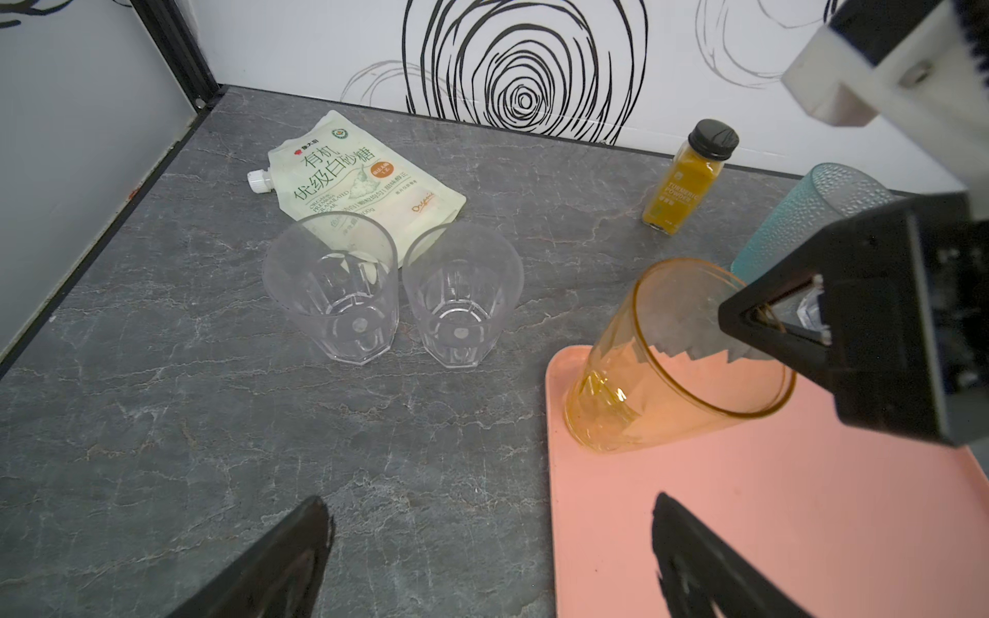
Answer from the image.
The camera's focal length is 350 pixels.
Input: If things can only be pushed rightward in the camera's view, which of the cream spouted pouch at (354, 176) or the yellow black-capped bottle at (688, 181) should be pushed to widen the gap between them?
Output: the yellow black-capped bottle
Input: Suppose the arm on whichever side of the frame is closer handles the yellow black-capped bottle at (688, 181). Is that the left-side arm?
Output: no
